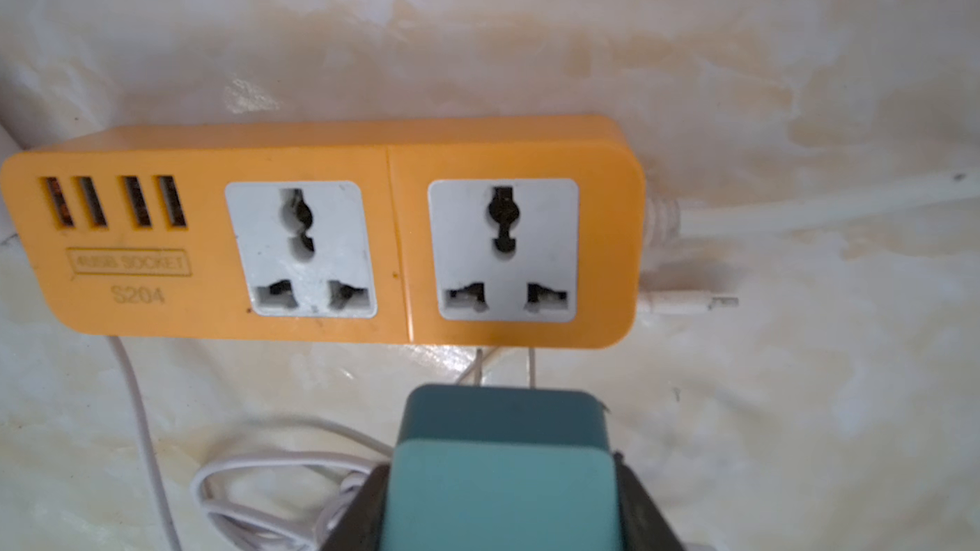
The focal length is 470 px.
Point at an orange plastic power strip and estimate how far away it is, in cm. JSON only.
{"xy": [118, 199], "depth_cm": 11.0}
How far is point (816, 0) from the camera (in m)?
0.110
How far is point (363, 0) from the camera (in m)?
0.119
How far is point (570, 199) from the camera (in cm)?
10.1
